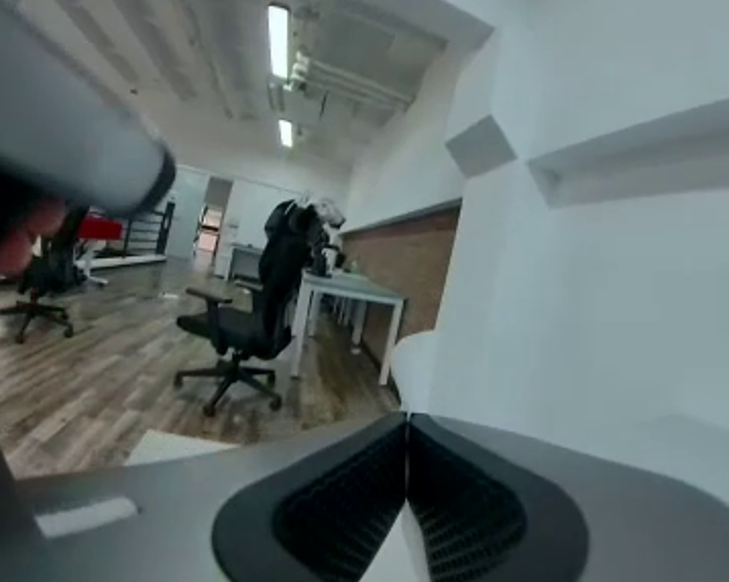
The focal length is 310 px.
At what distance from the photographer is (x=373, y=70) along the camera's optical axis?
2978 millimetres

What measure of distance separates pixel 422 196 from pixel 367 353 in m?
1.74

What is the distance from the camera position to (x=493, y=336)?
3.555 ft

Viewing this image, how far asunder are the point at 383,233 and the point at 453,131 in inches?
85.03

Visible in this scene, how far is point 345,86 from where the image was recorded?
9.725ft

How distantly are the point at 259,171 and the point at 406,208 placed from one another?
408.8 cm

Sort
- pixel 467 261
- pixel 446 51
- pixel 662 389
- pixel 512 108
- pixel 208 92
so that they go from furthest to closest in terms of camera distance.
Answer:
pixel 208 92, pixel 446 51, pixel 467 261, pixel 512 108, pixel 662 389

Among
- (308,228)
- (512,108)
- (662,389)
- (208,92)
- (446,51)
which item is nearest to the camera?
(662,389)

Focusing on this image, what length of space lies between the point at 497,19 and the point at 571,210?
3.182 feet

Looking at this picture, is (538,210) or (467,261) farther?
(467,261)

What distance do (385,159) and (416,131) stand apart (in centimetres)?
89.4

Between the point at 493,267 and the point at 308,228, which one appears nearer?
the point at 493,267

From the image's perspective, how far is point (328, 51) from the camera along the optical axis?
289.9 cm

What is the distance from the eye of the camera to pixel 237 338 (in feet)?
5.53

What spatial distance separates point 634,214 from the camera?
70.5 cm

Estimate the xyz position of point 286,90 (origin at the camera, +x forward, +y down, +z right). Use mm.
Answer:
(3383, -2448, -1050)

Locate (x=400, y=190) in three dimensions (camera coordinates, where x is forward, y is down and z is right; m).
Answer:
(2.751, -0.939, 0.316)

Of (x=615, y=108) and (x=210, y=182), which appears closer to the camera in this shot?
(x=615, y=108)

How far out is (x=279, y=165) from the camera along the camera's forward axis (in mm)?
5542

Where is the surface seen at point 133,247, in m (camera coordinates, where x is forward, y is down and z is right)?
(4.872, -0.678, -4.064)

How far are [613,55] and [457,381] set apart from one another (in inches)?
52.94

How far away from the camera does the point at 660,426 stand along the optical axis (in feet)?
1.80

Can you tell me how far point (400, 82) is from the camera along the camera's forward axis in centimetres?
296.3
